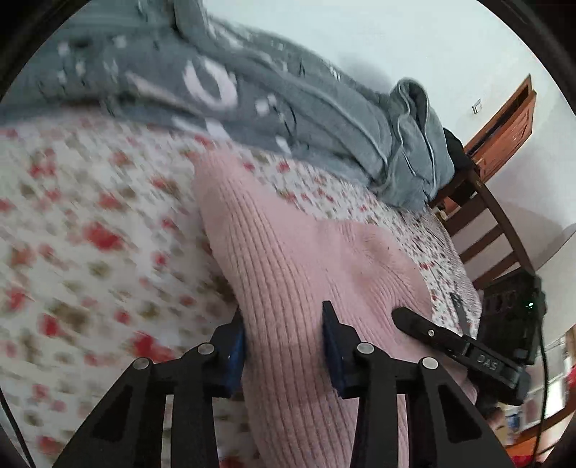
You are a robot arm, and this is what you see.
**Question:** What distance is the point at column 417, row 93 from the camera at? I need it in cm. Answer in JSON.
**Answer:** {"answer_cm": 41.6}

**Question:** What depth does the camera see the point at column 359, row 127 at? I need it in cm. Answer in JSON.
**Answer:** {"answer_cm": 37.6}

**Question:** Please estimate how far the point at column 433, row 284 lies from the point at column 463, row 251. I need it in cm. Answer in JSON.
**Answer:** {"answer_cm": 38.1}

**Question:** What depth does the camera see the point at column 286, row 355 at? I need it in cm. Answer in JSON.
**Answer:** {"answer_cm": 9.4}

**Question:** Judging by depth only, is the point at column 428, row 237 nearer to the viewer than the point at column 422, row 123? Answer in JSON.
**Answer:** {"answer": false}

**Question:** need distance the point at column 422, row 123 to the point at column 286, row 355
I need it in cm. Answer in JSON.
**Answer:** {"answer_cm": 66.2}

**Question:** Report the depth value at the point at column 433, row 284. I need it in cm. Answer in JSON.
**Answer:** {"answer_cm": 42.3}

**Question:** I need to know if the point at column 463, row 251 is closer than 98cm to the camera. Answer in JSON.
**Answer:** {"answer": true}

